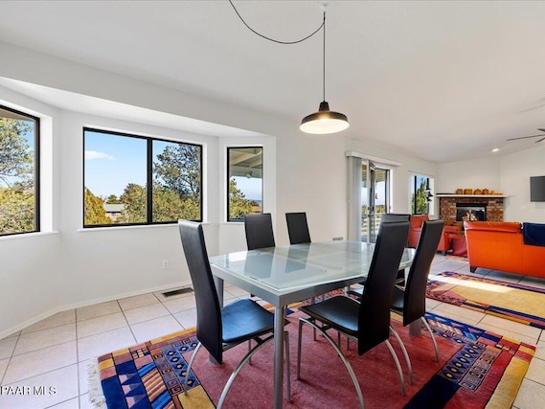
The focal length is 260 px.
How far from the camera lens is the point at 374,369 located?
193 cm

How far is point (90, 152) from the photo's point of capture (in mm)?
3221

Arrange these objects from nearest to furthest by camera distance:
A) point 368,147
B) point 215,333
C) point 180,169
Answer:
point 215,333 < point 180,169 < point 368,147

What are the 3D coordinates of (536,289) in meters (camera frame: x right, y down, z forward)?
(3.72, 1.20, 3.76)

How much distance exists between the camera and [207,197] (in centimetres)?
402

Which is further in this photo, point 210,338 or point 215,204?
point 215,204

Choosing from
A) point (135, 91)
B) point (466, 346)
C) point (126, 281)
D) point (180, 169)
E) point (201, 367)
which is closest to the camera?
point (201, 367)

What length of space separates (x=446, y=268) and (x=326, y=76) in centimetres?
422

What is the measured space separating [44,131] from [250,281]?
2.89 m

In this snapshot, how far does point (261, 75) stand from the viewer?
2.86m

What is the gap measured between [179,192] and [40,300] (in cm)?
198

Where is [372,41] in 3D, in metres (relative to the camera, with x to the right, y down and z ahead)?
(0.91, -1.49, 2.41)

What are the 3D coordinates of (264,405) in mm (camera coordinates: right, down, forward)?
(-47, 1201, 1568)

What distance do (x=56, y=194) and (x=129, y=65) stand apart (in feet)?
5.34

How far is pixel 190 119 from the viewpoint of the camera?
3.18m

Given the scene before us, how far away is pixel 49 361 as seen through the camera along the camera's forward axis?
6.48 ft

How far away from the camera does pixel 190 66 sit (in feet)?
8.50

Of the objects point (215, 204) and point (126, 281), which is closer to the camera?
point (126, 281)

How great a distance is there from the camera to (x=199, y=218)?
408cm

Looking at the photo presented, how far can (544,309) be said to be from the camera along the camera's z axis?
10.1ft

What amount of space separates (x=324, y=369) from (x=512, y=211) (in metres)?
8.87

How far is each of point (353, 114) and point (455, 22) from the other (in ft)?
6.05

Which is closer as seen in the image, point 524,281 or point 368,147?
point 524,281
